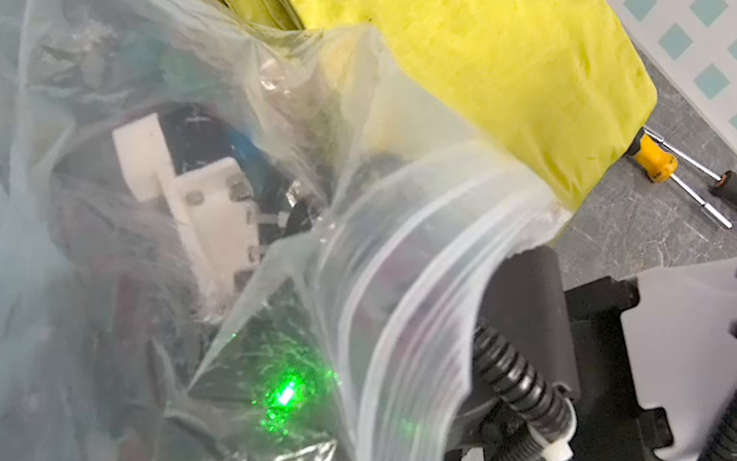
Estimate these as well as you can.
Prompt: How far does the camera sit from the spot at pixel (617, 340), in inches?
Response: 7.7 inches.

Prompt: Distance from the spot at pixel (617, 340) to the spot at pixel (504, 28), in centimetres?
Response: 28.2 centimetres.

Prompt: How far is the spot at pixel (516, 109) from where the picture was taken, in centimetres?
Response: 40.3 centimetres.

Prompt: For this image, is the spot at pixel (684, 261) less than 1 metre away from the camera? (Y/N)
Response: Y.

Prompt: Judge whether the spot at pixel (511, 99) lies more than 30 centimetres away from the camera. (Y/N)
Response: Y.

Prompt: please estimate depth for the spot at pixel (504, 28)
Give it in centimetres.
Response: 42.3 centimetres.

